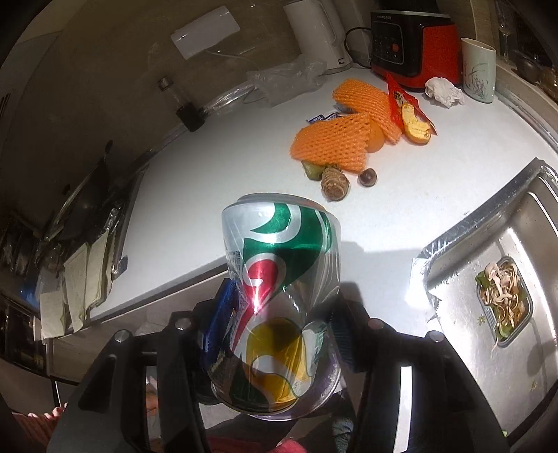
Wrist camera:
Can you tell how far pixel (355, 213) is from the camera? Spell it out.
ten inches
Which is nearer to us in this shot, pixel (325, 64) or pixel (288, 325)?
pixel (288, 325)
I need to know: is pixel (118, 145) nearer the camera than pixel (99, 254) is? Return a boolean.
false
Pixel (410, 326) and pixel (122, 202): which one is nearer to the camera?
pixel (410, 326)
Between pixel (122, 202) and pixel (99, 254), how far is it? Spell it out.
nine inches
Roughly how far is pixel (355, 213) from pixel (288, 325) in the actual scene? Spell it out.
eight inches
